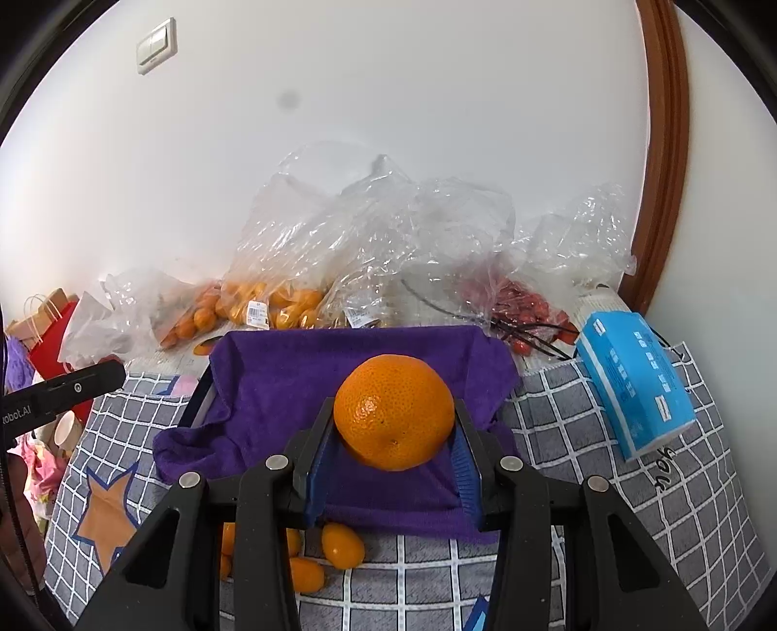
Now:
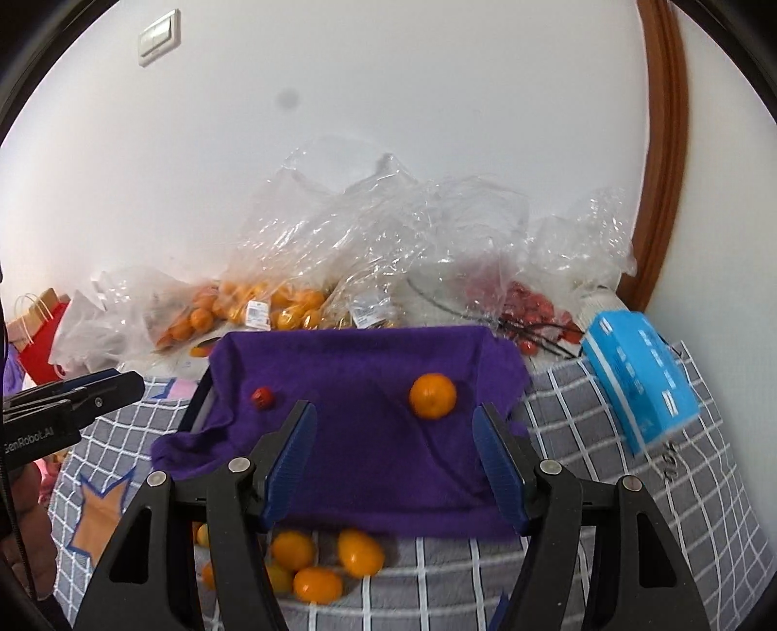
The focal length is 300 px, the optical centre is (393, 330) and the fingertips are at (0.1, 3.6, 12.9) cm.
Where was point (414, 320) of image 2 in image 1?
[407, 320]
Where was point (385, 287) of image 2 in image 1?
[377, 288]
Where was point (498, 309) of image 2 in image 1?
[490, 309]
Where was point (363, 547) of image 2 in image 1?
[345, 540]
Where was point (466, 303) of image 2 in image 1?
[459, 303]
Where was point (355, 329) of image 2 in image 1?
[350, 328]
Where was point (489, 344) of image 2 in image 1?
[479, 344]
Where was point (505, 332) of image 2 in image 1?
[499, 331]
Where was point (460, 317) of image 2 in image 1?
[452, 316]
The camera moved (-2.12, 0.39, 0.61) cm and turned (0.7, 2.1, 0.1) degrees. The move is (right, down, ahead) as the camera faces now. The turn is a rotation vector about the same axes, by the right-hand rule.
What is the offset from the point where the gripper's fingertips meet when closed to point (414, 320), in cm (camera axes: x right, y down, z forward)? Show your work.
In image 1: (407, 320)
Lens distortion: small
Corrected for the turn = (407, 320) rotated by (-0.7, -2.1, -0.1) degrees = (396, 324)
Parallax in x = 396 - 414 = -18 px
Pixels from centre = 396 - 393 = 3 px
Depth = (focal length * move right - pixels from centre * move ahead) / parallax = (300 * (-2.12) - 3 * 0.61) / (-18) = (-636 - 1.83) / (-18) = -637.83 / (-18) = 35.4 cm
Right of the camera = (x - centre x) * depth / focal length = (414 - 393) * 35.4 / 300 = 2.5 cm
Down from the camera = (y - centre y) * depth / focal length = (320 - 330) * 35.4 / 300 = -1.2 cm
Offset = (right, down, depth) - fingertips = (2.5, -1.2, 35.4) - (0.1, 3.6, 12.9) = (2.4, -4.8, 22.5) cm
Between the fingers? no
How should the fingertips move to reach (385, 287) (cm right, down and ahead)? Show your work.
In image 1: (377, 288)
Lens distortion: small
Corrected for the turn = (377, 288) rotated by (-0.7, -2.1, -0.1) degrees = (366, 292)
Parallax in x = 366 - 385 = -19 px
Pixels from centre = 366 - 393 = -27 px
Depth = (focal length * move right - pixels from centre * move ahead) / parallax = (300 * (-2.12) - (-27) * 0.61) / (-19) = (-636 - (-16.47)) / (-19) = -619.53 / (-19) = 32.6 cm
Right of the camera = (x - centre x) * depth / focal length = (385 - 393) * 32.6 / 300 = -0.9 cm
Down from the camera = (y - centre y) * depth / focal length = (287 - 330) * 32.6 / 300 = -4.7 cm
Offset = (right, down, depth) - fingertips = (-0.9, -4.7, 32.6) - (0.1, 3.6, 12.9) = (-1.0, -8.3, 19.7) cm
Between the fingers? no
